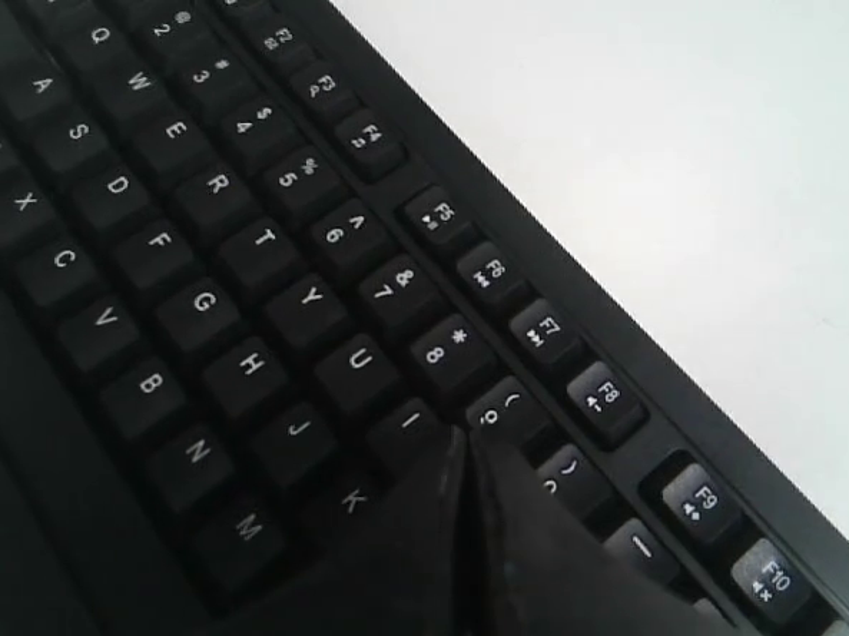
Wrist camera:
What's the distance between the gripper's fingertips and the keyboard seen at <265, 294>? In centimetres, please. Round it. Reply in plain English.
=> About 7 centimetres from the keyboard seen at <265, 294>.
